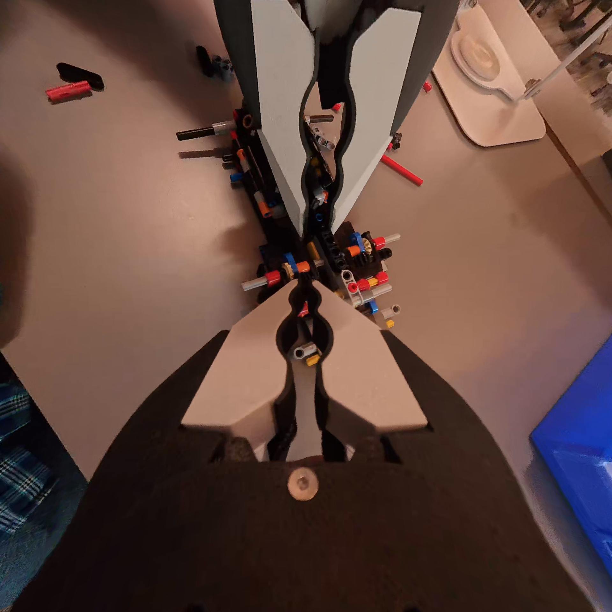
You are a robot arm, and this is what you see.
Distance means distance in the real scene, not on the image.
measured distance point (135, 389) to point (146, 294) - 0.05 m
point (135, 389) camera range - 0.14 m
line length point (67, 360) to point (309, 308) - 0.13 m
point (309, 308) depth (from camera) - 0.13 m
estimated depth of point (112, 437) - 0.13 m
